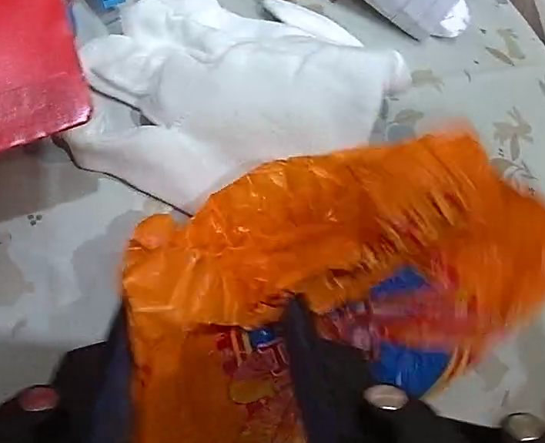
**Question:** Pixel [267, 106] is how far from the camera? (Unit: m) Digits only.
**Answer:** 0.132

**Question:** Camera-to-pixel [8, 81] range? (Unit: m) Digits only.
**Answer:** 0.097

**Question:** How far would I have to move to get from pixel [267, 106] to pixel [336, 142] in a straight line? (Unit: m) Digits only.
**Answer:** 0.022

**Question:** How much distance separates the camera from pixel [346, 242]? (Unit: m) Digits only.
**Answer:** 0.122

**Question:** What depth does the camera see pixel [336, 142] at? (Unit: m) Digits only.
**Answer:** 0.133

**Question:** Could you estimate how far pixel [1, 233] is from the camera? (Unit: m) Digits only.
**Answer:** 0.123

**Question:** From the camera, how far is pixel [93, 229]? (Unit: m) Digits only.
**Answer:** 0.132

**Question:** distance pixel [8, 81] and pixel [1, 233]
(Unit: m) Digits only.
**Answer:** 0.049

